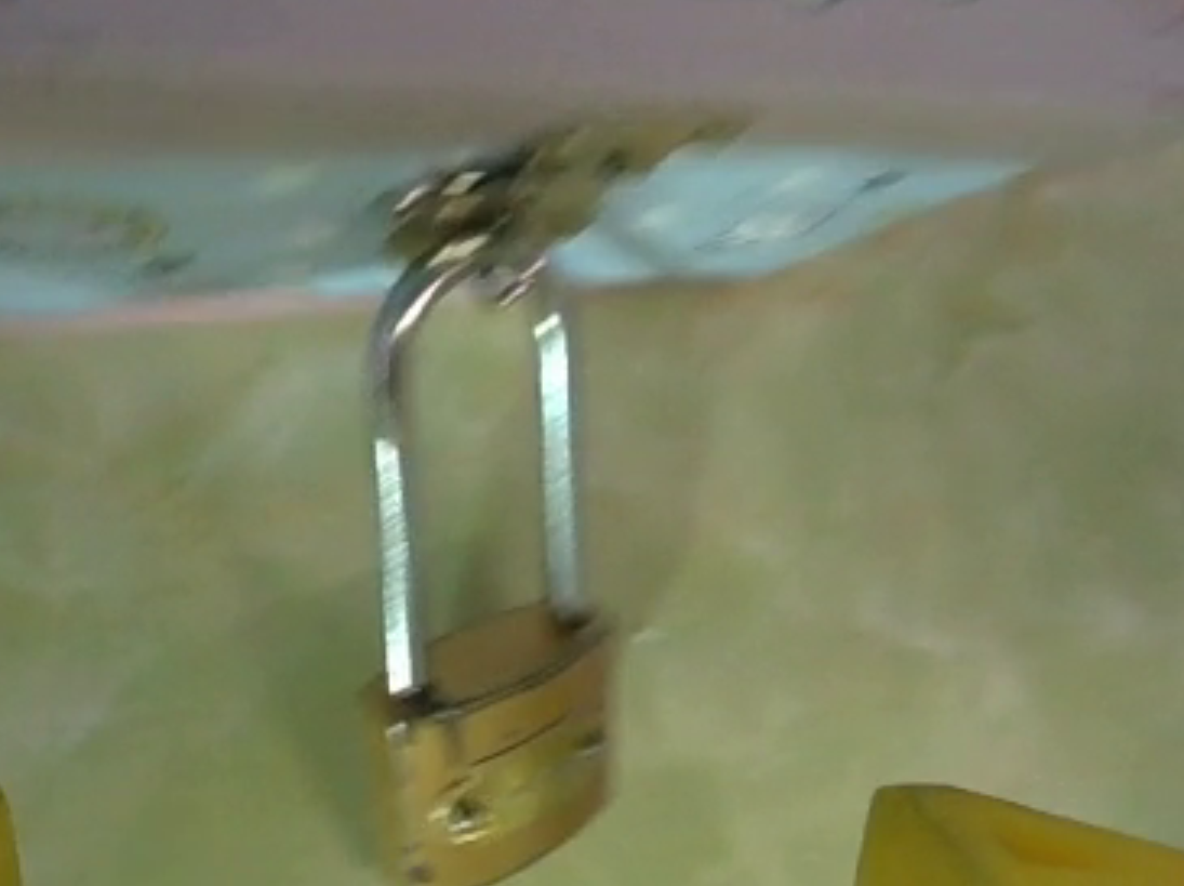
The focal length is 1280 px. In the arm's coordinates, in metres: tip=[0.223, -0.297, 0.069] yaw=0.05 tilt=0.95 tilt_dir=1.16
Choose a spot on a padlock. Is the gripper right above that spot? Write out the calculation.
Padlock: at (491, 712)
Where the gripper would land: (183, 770)
Error right in the image ≈ 0.025 m
Error up in the image ≈ 0.006 m
Image right, in the arm's axes = (cos(yaw), sin(yaw)) = (cos(0.05), sin(0.05)) = (0.999, 0.050)
Image up, in the arm's axes = (-sin(yaw), cos(yaw)) = (-0.050, 0.999)
Move = error right × image right + error up × image up = 0.025 × (0.999, 0.050) + 0.006 × (-0.050, 0.999) = (0.025, 0.007) m
Goal = tip + move = (0.223, -0.297) + (0.025, 0.007) = (0.248, -0.290) m
Length of the move = √(0.025² + 0.007²) = 0.026 m
Lined up (within 0.02 m)? 0.026 ≥ 0.02, so no
